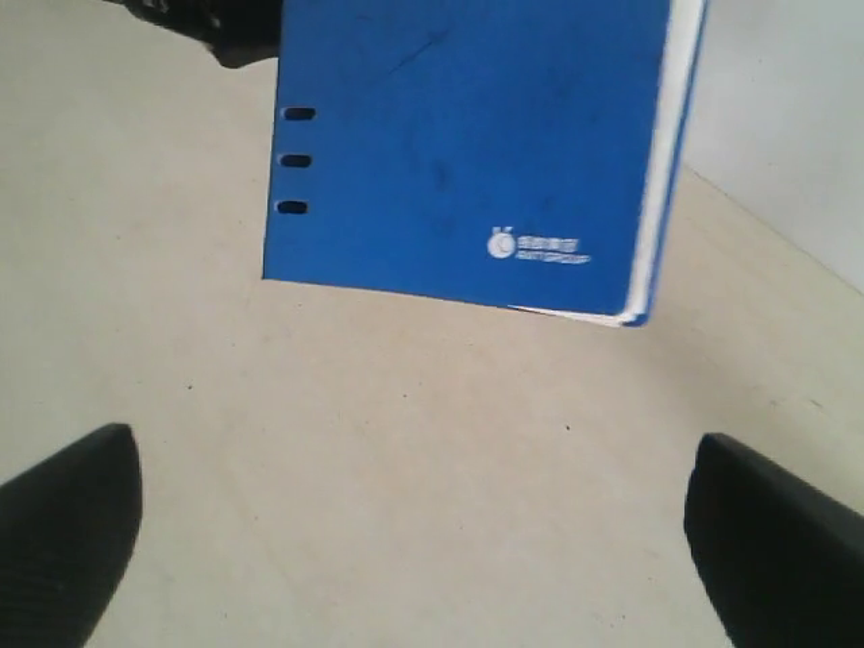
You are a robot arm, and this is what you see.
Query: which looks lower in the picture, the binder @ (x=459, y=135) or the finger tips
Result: the finger tips
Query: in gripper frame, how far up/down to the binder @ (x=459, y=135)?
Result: up: 5.5 centimeters
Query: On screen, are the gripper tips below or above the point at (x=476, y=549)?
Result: above
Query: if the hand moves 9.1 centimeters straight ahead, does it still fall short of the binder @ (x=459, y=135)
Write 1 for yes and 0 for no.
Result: 0
